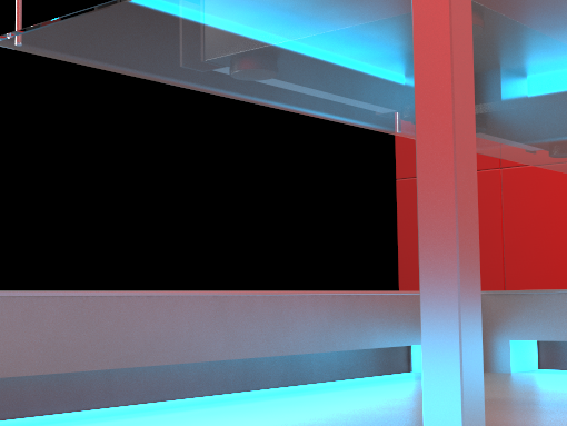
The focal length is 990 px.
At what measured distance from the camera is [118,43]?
95 cm

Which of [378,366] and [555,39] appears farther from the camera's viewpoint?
[378,366]

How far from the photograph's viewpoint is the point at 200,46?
967mm

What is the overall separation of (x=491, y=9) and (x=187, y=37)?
28cm

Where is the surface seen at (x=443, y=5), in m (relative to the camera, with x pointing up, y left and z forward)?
(0.11, -0.09, 0.54)

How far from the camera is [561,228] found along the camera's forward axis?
379cm

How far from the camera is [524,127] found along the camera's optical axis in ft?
4.77

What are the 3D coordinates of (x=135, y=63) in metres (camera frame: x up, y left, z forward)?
(0.16, 0.16, 1.03)

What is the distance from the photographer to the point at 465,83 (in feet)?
1.80

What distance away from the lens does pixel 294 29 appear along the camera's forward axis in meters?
0.91

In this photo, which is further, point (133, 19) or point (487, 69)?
point (487, 69)

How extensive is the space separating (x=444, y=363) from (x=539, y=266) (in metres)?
3.44

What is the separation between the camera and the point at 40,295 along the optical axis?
5.90 ft

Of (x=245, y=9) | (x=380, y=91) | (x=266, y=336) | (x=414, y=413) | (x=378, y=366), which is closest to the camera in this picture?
(x=245, y=9)

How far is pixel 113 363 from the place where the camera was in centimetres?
193

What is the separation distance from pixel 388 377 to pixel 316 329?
569mm

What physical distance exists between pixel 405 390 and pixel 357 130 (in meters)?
1.78

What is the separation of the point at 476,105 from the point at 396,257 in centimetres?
298

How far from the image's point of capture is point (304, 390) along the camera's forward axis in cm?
252

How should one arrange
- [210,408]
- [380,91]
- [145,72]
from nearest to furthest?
1. [145,72]
2. [380,91]
3. [210,408]

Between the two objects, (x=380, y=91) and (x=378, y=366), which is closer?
(x=380, y=91)

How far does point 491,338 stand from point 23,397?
1.60m

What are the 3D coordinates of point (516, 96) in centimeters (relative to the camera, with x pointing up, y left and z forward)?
(14, -29, 123)
